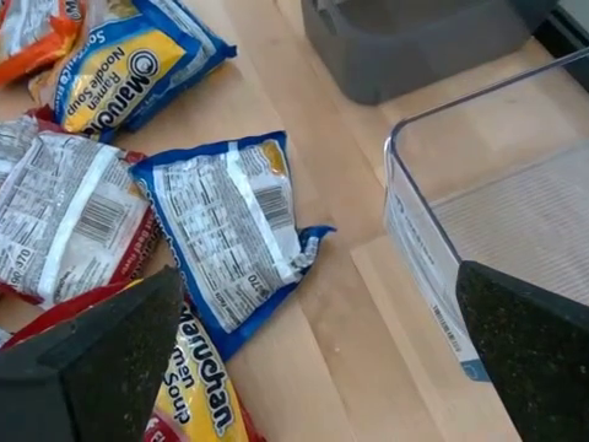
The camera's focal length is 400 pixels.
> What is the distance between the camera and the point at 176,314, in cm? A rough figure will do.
10 centimeters
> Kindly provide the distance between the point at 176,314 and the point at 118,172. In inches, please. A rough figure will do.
8 inches
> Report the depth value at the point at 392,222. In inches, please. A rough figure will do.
10 inches
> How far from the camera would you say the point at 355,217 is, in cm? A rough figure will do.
30 centimeters
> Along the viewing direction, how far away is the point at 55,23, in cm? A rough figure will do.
32 centimeters
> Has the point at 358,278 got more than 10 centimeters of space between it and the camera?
yep
